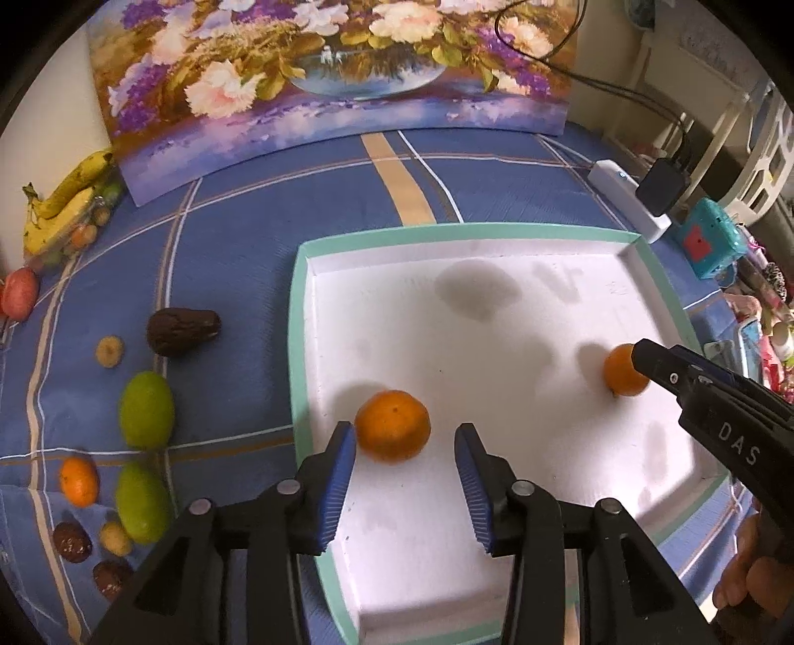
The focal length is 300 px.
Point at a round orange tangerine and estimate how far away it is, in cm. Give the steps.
Position in the image: (392, 424)
Opposite edges: (363, 404), (422, 448)
Apparent span = sqrt((422 - 363)^2 + (448 - 404)^2) = 74 px
Actual span: about 3.4 cm
Distance from the camera = focal length * actual span / apparent span = 300 * 3.4 / 74 = 13.8 cm
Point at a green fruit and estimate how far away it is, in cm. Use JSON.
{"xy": [147, 402], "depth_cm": 12.7}
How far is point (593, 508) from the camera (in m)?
0.065
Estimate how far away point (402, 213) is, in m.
0.215
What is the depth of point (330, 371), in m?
0.169
